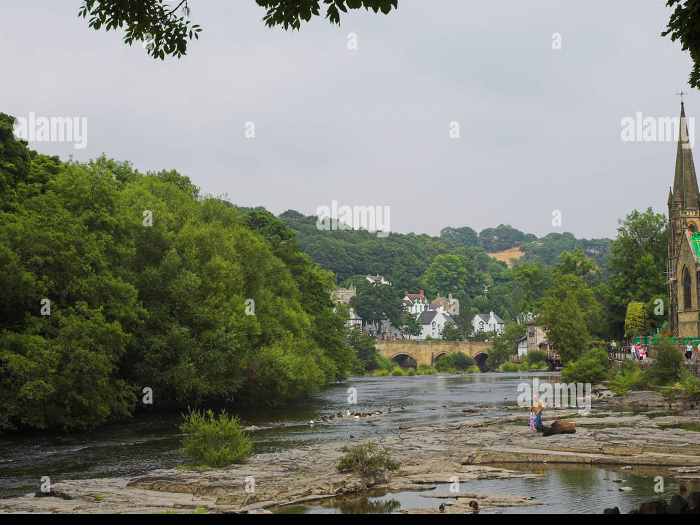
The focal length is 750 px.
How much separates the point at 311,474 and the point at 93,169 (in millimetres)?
29063

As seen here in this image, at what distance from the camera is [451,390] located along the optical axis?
77.9 m

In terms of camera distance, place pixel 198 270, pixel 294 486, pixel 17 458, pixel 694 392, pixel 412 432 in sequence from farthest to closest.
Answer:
pixel 198 270 → pixel 694 392 → pixel 412 432 → pixel 17 458 → pixel 294 486

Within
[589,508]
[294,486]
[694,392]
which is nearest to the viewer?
[589,508]

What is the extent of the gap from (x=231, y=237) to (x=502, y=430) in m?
28.2

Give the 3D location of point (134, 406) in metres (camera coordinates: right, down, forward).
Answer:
(-12.18, 8.11, 42.31)

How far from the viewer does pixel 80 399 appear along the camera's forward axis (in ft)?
115

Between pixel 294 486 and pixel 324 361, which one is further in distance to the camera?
pixel 324 361

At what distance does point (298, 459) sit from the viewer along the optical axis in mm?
24360

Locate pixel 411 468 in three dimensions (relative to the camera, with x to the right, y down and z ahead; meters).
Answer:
(1.80, 6.05, 21.95)

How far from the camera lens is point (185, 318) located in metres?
45.3

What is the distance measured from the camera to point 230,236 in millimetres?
54014

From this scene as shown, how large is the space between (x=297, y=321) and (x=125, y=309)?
935 inches

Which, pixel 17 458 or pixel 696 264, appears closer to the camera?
pixel 17 458

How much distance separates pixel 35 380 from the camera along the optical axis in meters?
32.8

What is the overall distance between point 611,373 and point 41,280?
153 ft

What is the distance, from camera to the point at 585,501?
54.2ft

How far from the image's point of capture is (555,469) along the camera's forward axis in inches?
846

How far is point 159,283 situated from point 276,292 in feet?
76.3

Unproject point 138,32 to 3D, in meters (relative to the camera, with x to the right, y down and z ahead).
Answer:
(-3.16, -3.44, 11.09)

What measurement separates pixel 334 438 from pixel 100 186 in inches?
790

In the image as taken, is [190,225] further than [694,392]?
Yes

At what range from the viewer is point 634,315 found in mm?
76162
